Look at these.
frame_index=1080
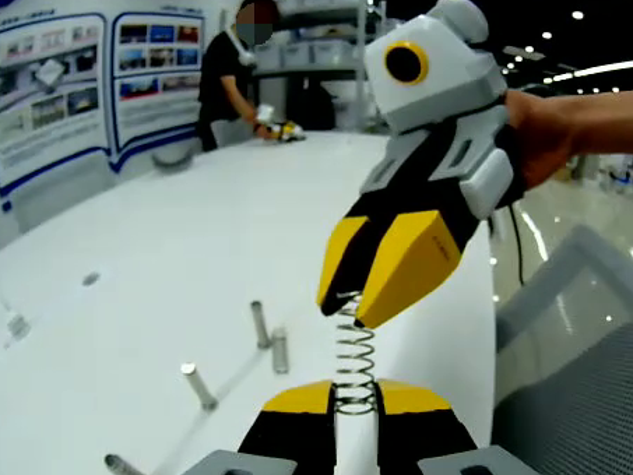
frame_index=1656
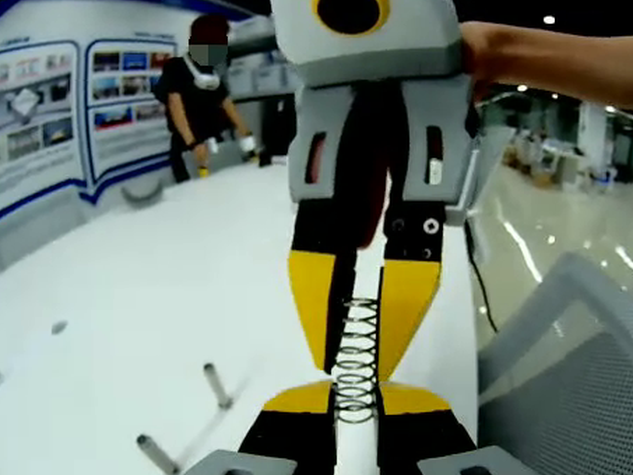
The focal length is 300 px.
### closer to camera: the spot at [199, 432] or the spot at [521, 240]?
the spot at [199, 432]

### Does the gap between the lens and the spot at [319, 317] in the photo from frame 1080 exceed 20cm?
yes

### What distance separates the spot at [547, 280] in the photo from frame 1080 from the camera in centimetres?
roughly 25.6cm

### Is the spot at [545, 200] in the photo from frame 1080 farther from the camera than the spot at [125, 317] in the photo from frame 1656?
yes

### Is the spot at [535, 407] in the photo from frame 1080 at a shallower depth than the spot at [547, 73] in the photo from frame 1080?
yes

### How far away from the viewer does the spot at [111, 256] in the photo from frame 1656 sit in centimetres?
roughly 58.3cm

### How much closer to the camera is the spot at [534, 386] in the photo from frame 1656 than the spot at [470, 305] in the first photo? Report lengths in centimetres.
14.4cm

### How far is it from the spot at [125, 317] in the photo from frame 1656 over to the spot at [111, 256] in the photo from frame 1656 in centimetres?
roughly 29.1cm

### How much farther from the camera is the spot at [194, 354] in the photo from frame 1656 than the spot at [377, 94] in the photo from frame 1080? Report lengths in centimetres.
15.4cm

